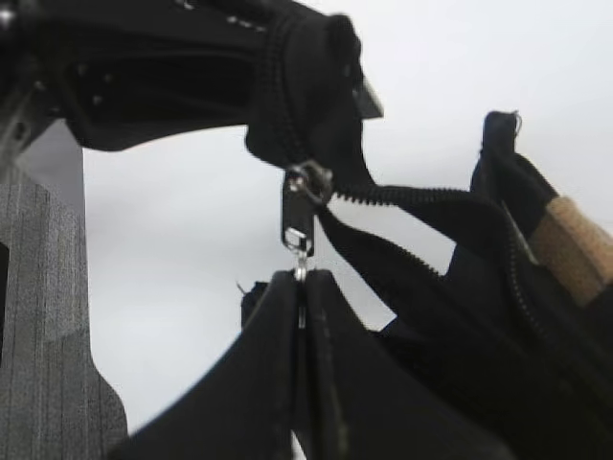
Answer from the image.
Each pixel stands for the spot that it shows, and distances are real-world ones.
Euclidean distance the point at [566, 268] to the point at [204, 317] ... 26.2 cm
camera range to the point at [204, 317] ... 33.9 cm
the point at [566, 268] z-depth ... 13.0 cm
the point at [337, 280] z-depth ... 32.2 cm
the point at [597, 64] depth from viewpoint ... 34.8 cm
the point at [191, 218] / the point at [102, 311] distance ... 9.8 cm
